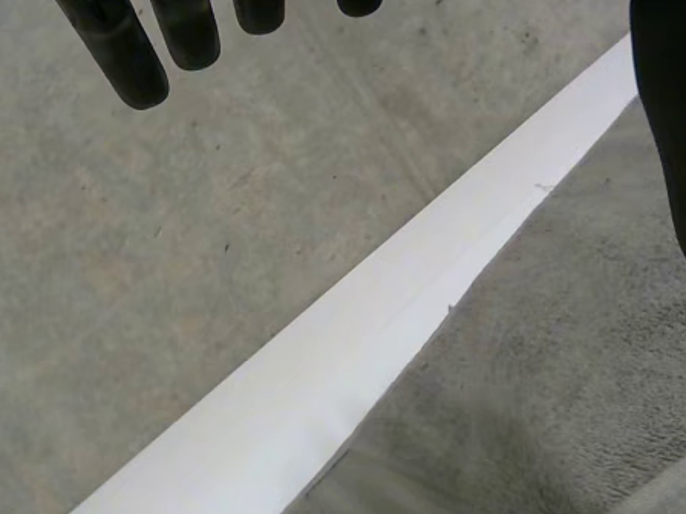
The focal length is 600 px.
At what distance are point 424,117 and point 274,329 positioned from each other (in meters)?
0.278

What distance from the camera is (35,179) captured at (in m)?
0.534

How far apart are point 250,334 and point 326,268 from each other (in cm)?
10.2

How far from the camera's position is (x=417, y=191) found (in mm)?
653

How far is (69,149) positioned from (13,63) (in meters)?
0.083

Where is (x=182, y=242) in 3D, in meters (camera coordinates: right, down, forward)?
(-0.151, -0.014, 0.578)

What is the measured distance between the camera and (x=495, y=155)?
0.655 metres

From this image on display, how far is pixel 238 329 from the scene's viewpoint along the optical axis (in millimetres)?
602

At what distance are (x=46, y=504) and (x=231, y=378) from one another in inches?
7.73

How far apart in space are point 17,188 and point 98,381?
0.610 feet

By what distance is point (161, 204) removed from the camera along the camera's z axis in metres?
0.569

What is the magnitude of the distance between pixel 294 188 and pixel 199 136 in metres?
0.104

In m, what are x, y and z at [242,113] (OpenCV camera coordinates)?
(-0.097, -0.139, 0.586)

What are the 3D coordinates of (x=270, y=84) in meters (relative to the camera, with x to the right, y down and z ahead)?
(-0.071, -0.170, 0.592)

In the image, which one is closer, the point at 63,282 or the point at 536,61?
the point at 63,282

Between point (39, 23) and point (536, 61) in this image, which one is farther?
point (536, 61)

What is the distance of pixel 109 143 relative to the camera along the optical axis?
1.805 ft

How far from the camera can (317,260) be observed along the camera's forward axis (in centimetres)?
62.2

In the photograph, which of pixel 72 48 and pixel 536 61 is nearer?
pixel 72 48

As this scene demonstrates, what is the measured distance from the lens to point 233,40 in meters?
0.577

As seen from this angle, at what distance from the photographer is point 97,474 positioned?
1.875 feet
